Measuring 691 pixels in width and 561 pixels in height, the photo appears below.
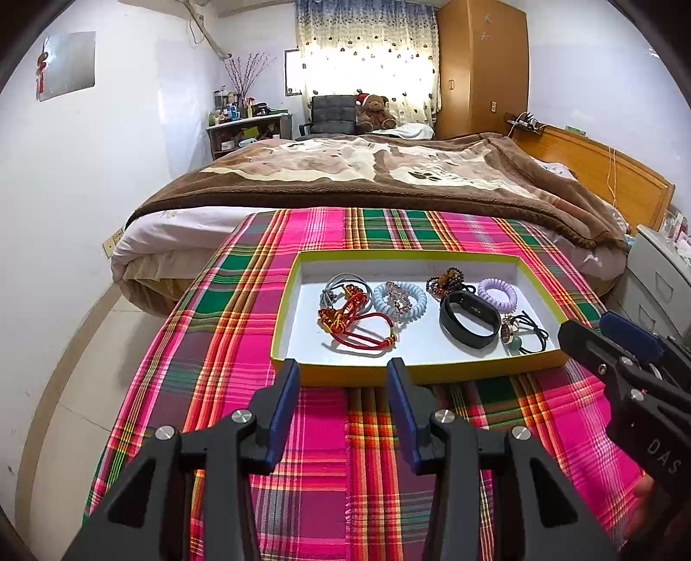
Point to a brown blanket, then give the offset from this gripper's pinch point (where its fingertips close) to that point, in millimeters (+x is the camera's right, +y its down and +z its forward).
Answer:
[367, 173], offset (93, -472, 731)

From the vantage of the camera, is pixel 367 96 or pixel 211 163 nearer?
pixel 211 163

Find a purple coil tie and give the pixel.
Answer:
(497, 294)

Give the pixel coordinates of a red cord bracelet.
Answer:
(359, 324)

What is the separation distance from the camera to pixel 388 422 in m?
0.175

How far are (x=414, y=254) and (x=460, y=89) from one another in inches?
87.04

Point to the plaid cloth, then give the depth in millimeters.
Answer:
(346, 453), 157 millimeters

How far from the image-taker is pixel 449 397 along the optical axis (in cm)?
18.6

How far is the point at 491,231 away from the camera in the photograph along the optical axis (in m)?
0.400

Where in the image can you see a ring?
[525,330]

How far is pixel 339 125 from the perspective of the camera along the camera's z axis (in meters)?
2.070

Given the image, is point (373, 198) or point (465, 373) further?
point (373, 198)

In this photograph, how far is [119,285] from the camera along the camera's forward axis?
23.24 inches

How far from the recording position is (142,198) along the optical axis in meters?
1.223

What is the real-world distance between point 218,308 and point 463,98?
2.285 meters

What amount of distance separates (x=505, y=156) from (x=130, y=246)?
1811 millimetres

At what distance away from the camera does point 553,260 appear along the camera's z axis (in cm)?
33.7

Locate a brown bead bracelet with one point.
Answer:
(445, 278)

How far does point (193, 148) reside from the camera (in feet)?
5.566

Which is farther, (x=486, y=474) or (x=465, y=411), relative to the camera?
(x=465, y=411)

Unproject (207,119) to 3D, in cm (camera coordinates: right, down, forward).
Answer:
(-122.3, -162.4, 179.1)

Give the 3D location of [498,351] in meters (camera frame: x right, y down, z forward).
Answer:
(0.146, 0.051, 0.213)

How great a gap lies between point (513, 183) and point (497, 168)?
29.2 cm
